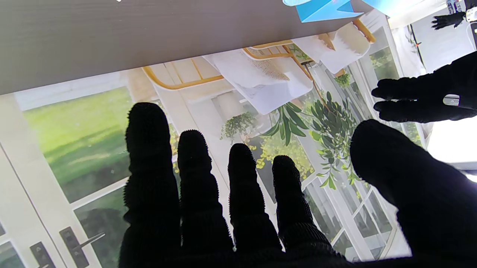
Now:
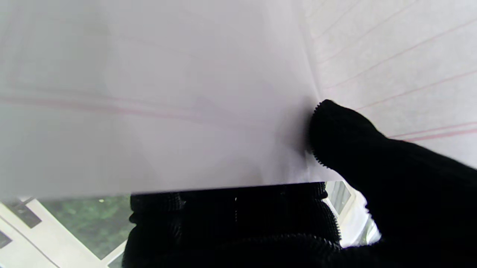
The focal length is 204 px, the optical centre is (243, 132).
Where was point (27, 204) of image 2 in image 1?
[82, 247]
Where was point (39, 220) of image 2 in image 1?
[87, 263]
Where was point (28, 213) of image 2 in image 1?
[81, 254]
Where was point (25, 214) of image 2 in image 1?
[78, 256]
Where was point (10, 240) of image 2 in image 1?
out of view
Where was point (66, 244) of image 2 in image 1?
out of view
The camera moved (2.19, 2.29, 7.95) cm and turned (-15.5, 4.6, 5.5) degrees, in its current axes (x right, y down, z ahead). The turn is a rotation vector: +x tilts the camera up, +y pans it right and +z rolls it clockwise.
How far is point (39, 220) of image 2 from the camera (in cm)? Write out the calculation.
Same point in image 1: (87, 263)
Lens distortion: small
Corrected for the turn = (87, 263) rotated by (15.5, -4.6, -5.5) degrees = (93, 214)
Disparity in x = 93 - 39 = 54 px
Pixels from centre = 93 - 243 = -150 px
Depth = (focal length · move right - pixels from centre · move ahead) / disparity = (204 · 2.19 - (-150) · 7.95) / 54 = (446.76 - (-1192.5)) / 54 = 1639.26 / 54 = 30.4 cm
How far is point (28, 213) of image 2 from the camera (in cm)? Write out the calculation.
Same point in image 1: (81, 254)
Lens distortion: too large to triangulate
Estimated depth ≈ 28.9 cm
